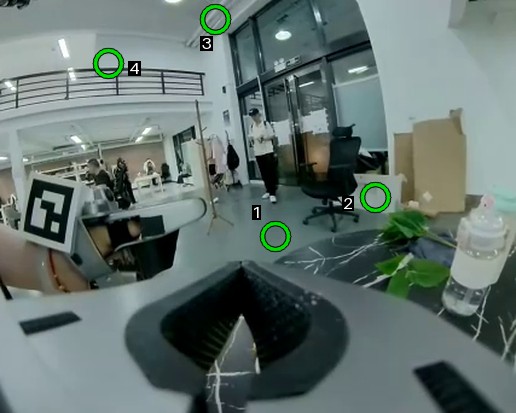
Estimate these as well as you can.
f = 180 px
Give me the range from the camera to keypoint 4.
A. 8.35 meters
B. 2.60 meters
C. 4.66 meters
B

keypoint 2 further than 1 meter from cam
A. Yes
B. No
A

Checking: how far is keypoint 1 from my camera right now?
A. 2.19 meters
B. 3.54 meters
A

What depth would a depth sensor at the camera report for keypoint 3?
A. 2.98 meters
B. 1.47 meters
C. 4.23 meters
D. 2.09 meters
A

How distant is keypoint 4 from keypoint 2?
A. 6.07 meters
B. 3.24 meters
A

